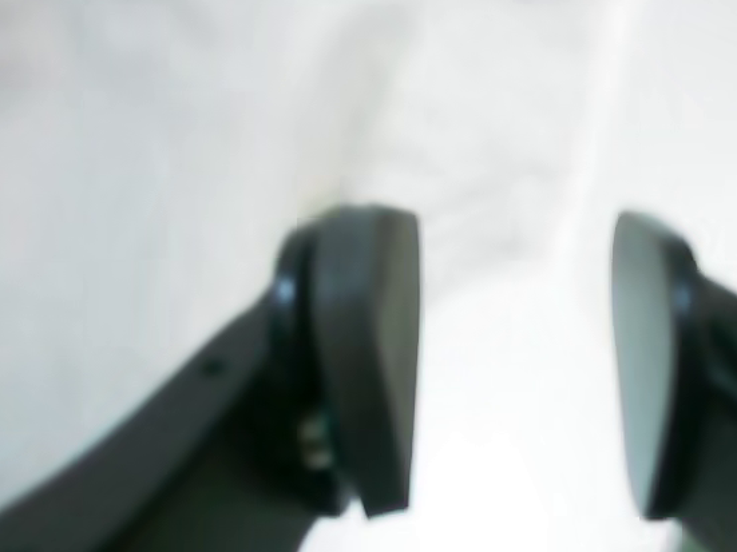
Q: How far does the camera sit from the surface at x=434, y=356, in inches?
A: 8.5
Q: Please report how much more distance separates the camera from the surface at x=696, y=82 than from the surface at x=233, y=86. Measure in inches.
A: 1.8
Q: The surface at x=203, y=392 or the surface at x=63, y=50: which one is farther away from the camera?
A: surface at x=63, y=50
